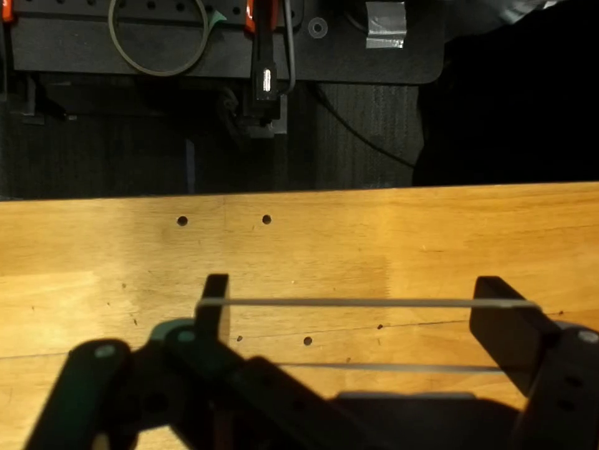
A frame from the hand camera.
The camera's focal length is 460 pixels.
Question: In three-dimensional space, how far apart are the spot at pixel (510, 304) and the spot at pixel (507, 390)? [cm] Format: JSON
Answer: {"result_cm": 46.8}

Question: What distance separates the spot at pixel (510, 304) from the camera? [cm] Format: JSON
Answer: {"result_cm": 14.2}

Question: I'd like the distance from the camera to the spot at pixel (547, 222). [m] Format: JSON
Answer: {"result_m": 0.523}

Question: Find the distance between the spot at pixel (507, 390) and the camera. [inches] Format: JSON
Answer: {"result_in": 21.4}

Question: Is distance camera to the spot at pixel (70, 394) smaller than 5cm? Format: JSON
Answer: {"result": false}

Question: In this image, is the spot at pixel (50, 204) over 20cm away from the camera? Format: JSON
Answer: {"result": true}

